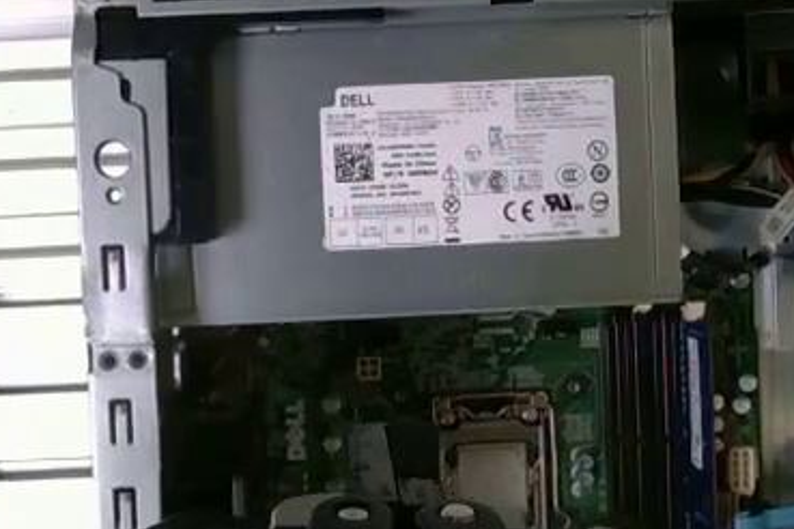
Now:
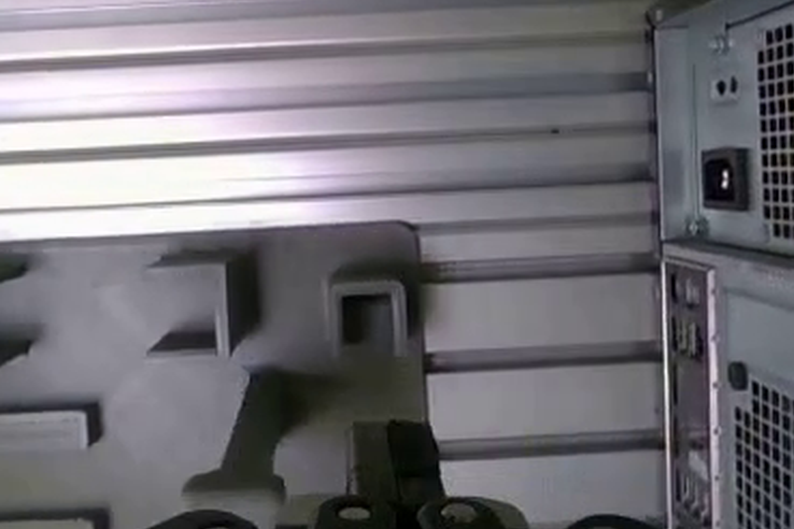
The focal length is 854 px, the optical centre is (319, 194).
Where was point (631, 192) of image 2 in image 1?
hidden
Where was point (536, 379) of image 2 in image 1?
[72, 402]
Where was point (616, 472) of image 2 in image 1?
hidden
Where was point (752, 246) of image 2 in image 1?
hidden
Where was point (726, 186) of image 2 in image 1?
hidden
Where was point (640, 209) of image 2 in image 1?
hidden
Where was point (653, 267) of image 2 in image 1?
hidden
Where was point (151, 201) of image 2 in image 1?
out of view
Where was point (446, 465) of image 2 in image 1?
out of view
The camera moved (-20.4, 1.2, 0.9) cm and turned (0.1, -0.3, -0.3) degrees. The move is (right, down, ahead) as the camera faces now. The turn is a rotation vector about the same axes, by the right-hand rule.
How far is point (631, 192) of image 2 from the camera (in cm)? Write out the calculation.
Match in image 1: hidden, so can't triangulate
Estimated depth ≈ 36.9 cm
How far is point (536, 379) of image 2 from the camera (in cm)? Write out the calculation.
Match in image 1: (72, 402)
Lens distortion: small
Without the rotation = (72, 402) rotated by (-0.1, 0.3, 0.3) degrees = (76, 402)
Disparity in x = 76 − 536 = -460 px
Pixels from centre = 76 − 319 = -243 px
Depth = (focal length × move right − pixels from centre × move ahead) ÷ disparity = (854 × (-20.4) − (-243) × 0.9) ÷ (-460) = (-17421.6 − (-218.7)) ÷ (-460) = -17202.9 ÷ (-460) = 37.4 cm
